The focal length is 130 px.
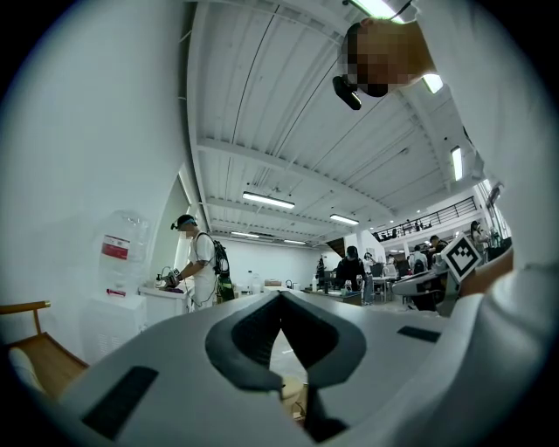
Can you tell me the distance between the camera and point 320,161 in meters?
2.39

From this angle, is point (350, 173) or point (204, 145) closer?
point (204, 145)

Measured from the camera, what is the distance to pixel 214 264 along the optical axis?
145.0 cm

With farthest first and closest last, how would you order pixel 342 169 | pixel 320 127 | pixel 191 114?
1. pixel 342 169
2. pixel 320 127
3. pixel 191 114

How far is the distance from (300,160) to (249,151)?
38.55 inches

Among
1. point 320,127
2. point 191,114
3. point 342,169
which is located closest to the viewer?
point 191,114

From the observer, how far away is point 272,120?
1663mm

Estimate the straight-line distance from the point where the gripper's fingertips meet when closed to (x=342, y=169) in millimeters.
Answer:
3030

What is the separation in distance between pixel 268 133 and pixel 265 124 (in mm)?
159

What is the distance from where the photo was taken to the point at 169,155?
1.35 meters

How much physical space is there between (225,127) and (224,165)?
3.094ft

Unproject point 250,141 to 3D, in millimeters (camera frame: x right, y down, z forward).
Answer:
(-512, -1413, 2030)

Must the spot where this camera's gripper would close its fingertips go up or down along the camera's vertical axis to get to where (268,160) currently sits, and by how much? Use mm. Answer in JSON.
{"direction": "up", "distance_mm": 1195}

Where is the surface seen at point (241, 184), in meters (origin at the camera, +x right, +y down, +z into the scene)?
(-0.975, -0.988, 3.193)

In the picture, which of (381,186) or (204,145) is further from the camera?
(381,186)

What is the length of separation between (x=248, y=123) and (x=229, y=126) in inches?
12.45

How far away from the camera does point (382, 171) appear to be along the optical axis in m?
2.40

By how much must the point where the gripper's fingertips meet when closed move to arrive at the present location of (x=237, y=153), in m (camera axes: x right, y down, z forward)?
(-0.730, -1.243, 1.899)

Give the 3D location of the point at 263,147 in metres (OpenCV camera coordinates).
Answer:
(-0.295, -1.365, 2.141)

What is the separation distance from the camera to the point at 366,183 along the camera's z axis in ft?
9.40

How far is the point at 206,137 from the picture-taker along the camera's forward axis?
187.0cm

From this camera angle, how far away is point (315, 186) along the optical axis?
3.12m

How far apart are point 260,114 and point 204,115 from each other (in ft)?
2.84

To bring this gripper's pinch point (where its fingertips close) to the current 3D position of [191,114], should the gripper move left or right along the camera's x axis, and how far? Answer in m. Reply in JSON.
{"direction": "left", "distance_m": 1.187}

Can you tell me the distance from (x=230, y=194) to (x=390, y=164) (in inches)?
161.12

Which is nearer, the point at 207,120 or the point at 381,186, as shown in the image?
the point at 207,120

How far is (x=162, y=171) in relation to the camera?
1.30 m
